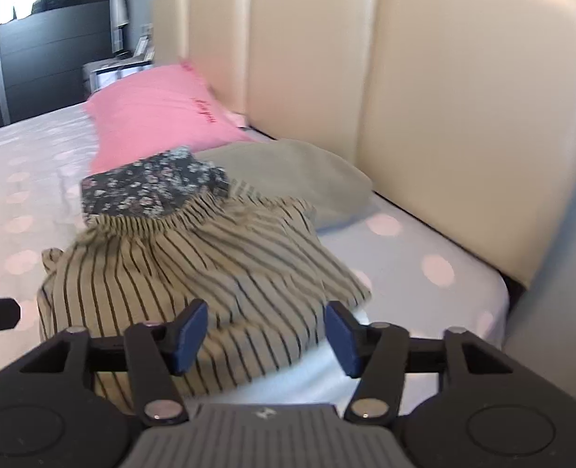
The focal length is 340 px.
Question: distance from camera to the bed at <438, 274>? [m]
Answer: 0.585

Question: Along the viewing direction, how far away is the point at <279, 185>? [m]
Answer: 0.674

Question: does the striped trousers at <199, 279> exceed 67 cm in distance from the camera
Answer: no

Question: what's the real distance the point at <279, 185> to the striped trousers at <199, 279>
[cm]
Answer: 41.4

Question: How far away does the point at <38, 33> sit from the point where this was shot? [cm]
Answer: 168.8

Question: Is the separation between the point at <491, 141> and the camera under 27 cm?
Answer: no

